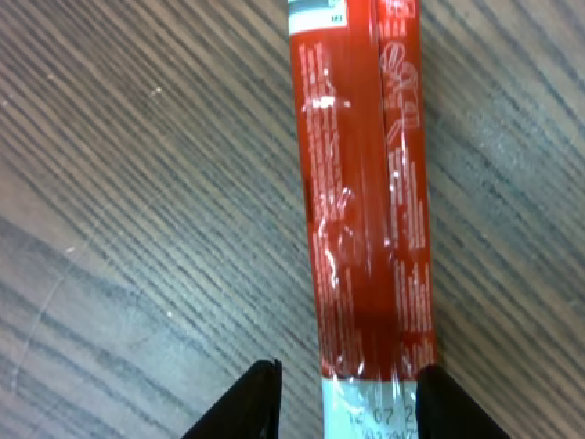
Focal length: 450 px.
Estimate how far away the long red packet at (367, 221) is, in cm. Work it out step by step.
True size ≈ 2.7 cm
Endpoints: (307, 224), (427, 219)
Apparent size = √((427 - 307)² + (224 - 219)²) = 120 px
Depth = focal length × true size / apparent size = 450 × 2.7 / 120 = 10.1 cm
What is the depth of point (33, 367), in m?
0.131
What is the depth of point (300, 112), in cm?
10.1
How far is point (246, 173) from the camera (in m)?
0.115
